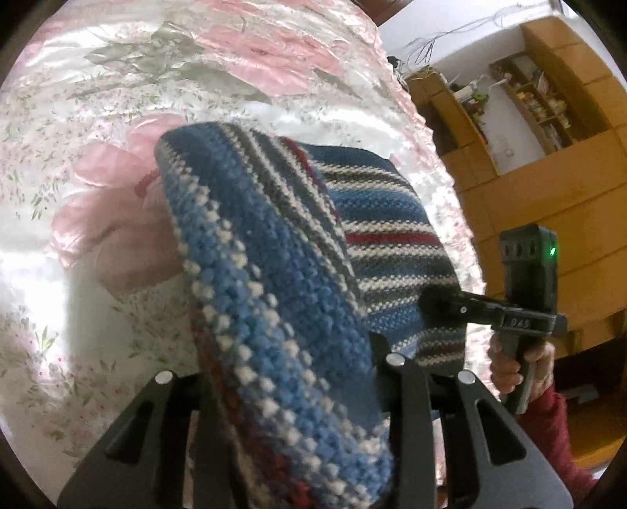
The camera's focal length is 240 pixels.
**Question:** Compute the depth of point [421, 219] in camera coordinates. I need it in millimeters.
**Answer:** 187 millimeters

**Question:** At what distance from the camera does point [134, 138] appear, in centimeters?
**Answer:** 14 centimeters

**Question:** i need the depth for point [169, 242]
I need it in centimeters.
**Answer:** 14 centimeters

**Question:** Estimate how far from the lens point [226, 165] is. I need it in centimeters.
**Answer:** 9 centimeters

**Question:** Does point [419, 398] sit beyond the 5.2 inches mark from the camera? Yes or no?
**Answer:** no

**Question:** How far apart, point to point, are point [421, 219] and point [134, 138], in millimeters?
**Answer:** 253 millimeters

